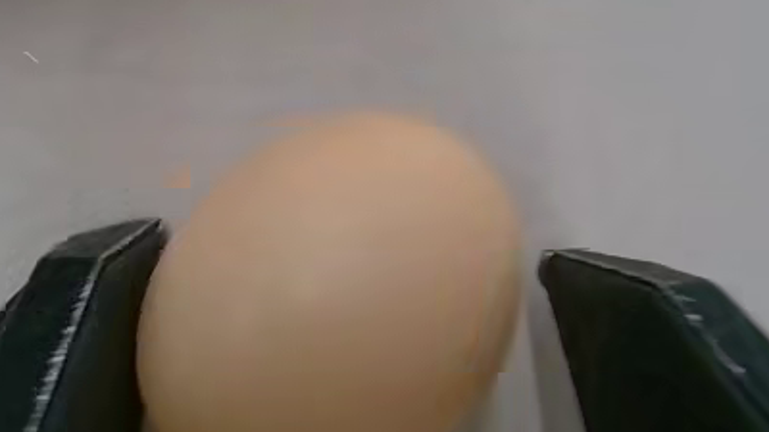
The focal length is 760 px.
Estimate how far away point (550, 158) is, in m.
0.117
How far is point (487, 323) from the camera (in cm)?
8.1
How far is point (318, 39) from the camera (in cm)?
11.8
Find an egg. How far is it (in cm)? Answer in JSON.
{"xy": [333, 300], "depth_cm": 7.4}
